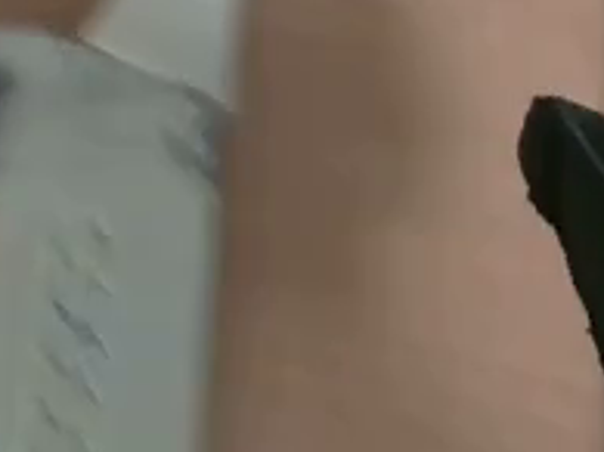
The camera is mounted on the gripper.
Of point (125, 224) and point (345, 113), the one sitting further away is point (345, 113).
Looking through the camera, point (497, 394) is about 0.20 m away.
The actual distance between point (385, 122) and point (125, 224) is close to 0.06 m.
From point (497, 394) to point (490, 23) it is 0.08 m.
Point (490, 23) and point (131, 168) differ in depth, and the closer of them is point (131, 168).
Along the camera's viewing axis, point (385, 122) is 0.21 m out.
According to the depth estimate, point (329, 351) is 0.20 m from the camera.
